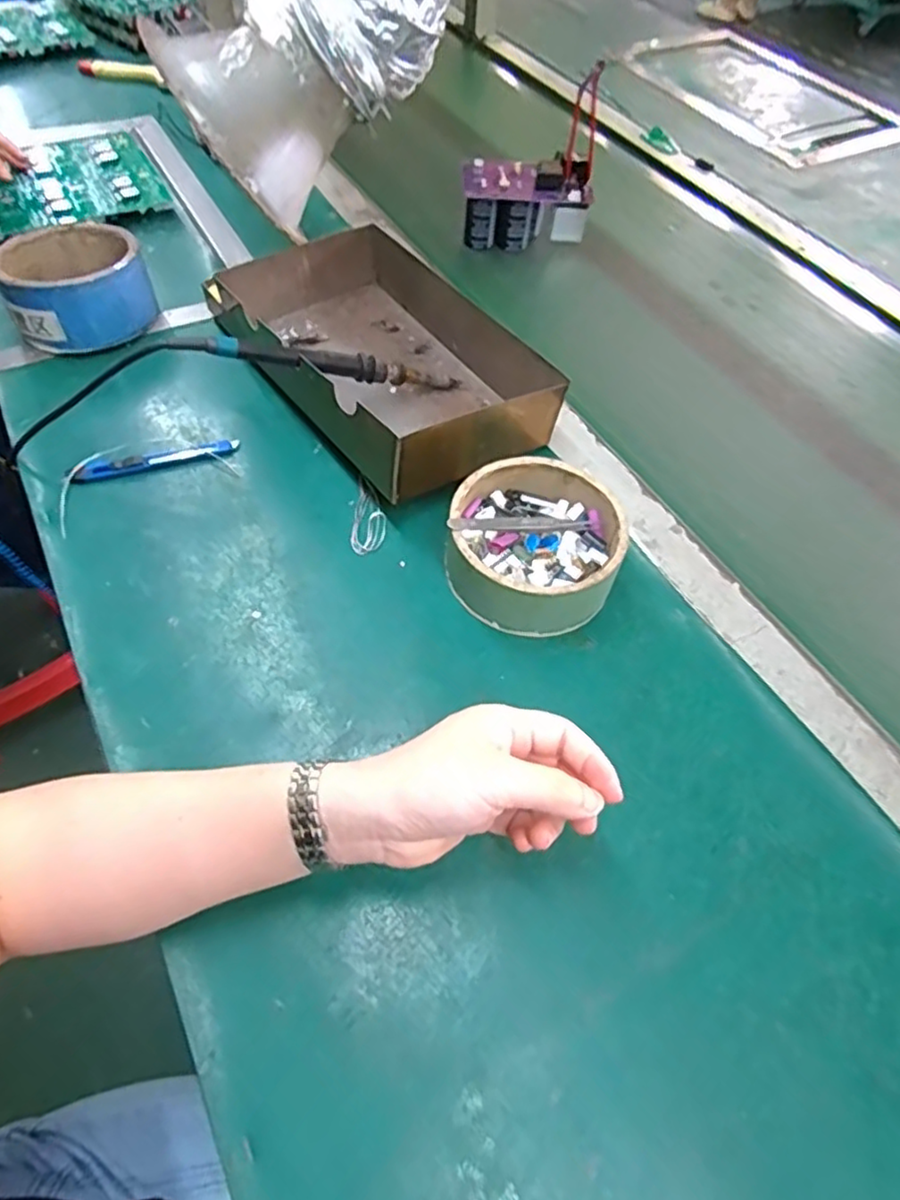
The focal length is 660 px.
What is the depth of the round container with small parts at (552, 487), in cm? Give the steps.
Edge pixels: (445, 547), (628, 547)
Real size parallel to the image plane ≈ 13.0 cm
Apparent size = 628 − 445 = 183 px
Distance from the camera = focal length × real size / apparent size = 660 × 13.0 / 183 = 46.9 cm
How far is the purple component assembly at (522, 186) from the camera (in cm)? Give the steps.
Edge pixels: (596, 63), (580, 242)
Real size parallel to the image plane ≈ 18.9 cm
Apparent size = √((596 − 580)² + (242 − 63)²) = 180 px
Distance from the camera = focal length × real size / apparent size = 660 × 18.9 / 180 = 69.3 cm
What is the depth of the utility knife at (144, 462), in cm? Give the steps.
Edge pixels: (69, 474), (239, 447)
Real size parallel to the image plane ≈ 13.7 cm
Apparent size = √((239 − 69)² + (474 − 447)²) = 172 px
Distance from the camera = focal length × real size / apparent size = 660 × 13.7 / 172 = 52.6 cm
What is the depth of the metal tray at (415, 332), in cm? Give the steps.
Edge pixels: (206, 282), (549, 440)
Real size parallel to the image plane ≈ 32.7 cm
Apparent size = √((549 − 206)² + (440 − 282)²) = 378 px
Distance from the camera = focal length × real size / apparent size = 660 × 32.7 / 378 = 57.1 cm
